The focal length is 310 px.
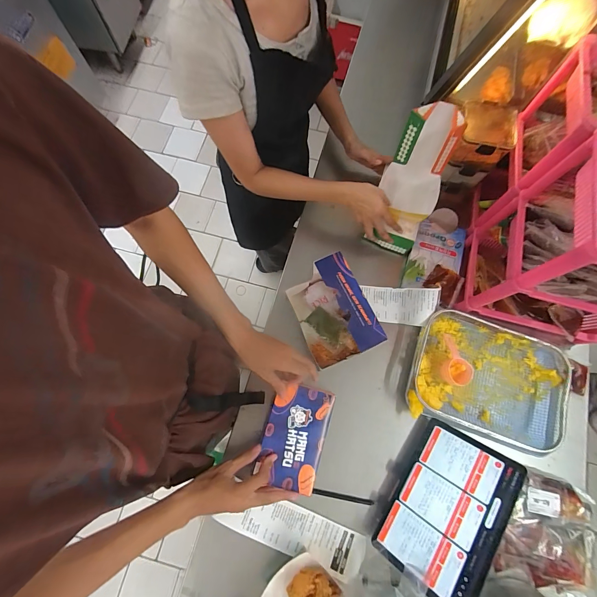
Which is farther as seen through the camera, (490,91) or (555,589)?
(490,91)

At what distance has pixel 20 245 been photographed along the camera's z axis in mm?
197

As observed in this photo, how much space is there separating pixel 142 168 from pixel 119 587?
1.586 metres

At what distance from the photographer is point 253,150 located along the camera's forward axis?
24.11 inches

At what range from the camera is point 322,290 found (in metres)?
0.652

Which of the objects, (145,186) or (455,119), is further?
(455,119)

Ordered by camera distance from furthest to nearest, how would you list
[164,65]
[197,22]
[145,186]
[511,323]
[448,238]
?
[164,65] → [448,238] → [511,323] → [197,22] → [145,186]

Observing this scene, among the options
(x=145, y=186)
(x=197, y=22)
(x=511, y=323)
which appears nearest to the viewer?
(x=145, y=186)

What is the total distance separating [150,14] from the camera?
6.260 ft

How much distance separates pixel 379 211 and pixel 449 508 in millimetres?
538

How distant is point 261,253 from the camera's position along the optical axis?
141.2 centimetres

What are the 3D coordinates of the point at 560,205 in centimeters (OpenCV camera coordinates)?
(42.2, -14.9, 49.9)

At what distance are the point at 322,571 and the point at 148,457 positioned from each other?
396mm

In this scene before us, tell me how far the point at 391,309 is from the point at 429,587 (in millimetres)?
466

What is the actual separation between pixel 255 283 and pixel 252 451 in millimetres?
1062

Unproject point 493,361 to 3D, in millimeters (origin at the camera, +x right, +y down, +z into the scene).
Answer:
(410, 132, 653)

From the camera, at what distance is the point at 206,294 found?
493 mm

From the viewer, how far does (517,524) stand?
54.1 centimetres

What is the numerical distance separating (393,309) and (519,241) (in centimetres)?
25.5

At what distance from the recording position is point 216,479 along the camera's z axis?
489 millimetres

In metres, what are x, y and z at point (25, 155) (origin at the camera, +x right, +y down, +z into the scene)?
(-0.183, -0.096, 0.208)

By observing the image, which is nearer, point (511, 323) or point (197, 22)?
point (197, 22)

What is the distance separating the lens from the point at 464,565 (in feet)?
1.562
